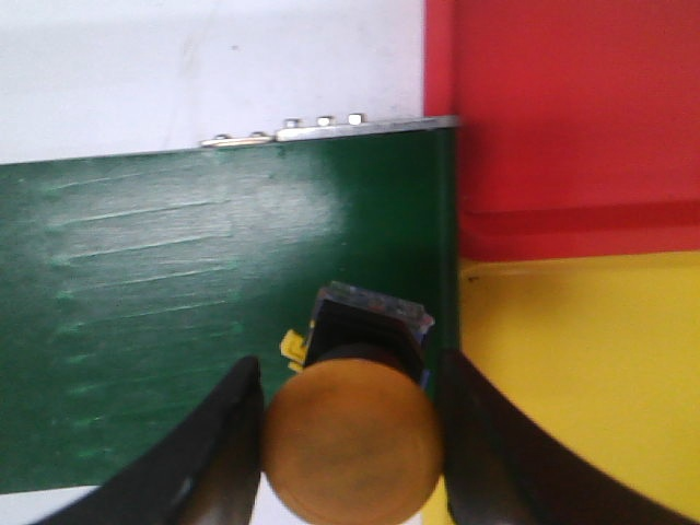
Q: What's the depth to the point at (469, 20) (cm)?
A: roughly 29.2 cm
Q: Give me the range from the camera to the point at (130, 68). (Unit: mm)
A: roughly 293 mm
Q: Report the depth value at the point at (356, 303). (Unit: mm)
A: roughly 154 mm
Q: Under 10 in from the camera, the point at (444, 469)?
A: yes
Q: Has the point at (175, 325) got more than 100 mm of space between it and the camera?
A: yes
